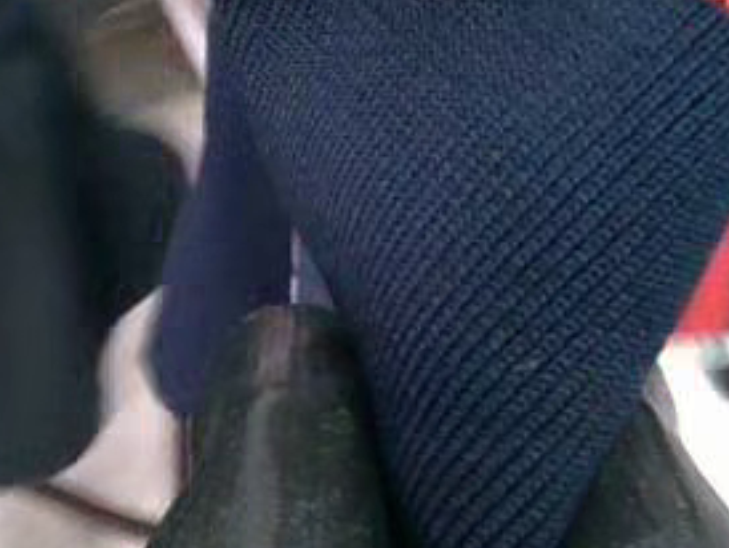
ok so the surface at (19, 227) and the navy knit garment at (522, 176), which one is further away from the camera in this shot the surface at (19, 227)
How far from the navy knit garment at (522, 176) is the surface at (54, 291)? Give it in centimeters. 28.6 cm
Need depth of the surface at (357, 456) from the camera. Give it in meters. 0.062 m
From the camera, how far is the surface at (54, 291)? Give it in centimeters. 33.0 cm
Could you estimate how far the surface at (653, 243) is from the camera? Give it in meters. 0.065 m
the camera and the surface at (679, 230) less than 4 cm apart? no
